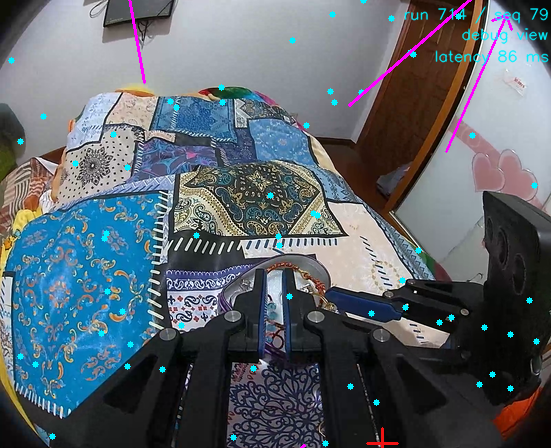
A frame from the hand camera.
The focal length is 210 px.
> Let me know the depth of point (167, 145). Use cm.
~42.6 cm
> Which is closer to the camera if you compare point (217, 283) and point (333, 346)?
Point (333, 346)
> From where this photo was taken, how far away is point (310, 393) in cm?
~12.6 cm
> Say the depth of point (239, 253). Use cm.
~21.4 cm
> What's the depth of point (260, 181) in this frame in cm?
~28.8 cm
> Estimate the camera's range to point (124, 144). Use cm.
~38.2 cm
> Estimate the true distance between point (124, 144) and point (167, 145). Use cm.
~11.9 cm
